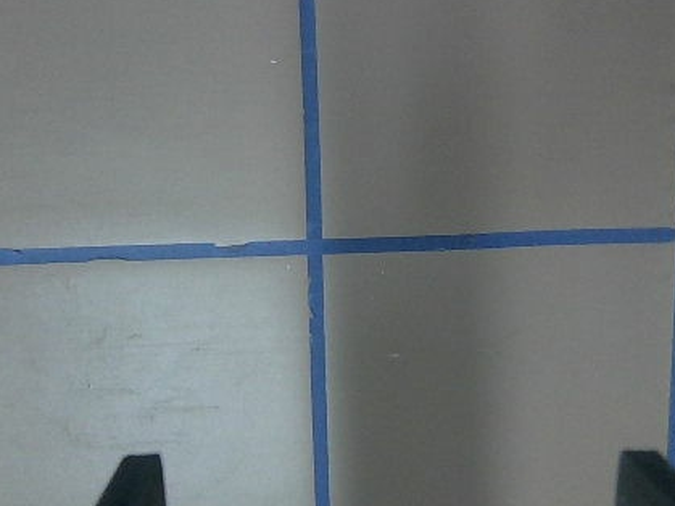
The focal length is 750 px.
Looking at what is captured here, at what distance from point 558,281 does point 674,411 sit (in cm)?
11.9

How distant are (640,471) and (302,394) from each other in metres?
0.37

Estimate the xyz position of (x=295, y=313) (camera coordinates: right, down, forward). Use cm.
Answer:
(-2.7, 4.0, 48.7)

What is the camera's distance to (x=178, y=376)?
1.594 ft

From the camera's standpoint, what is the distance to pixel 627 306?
494 mm

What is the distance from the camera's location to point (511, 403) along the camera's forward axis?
49.4 cm

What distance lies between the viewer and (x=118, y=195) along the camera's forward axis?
479mm

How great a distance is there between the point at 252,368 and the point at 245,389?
0.048 feet

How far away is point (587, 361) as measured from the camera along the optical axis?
0.49 meters

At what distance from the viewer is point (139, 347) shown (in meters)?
0.48

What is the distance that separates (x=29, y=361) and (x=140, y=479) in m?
0.40

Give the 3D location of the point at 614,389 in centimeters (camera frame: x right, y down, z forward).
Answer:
(18.4, 9.1, 49.6)

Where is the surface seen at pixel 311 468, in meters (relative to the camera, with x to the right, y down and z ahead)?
(-0.017, 0.143, 0.492)

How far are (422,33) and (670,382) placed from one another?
282 mm

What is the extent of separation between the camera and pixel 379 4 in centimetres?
47.9

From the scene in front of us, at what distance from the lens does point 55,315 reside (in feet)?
1.58

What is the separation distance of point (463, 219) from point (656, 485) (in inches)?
14.65

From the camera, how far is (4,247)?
47.8 centimetres
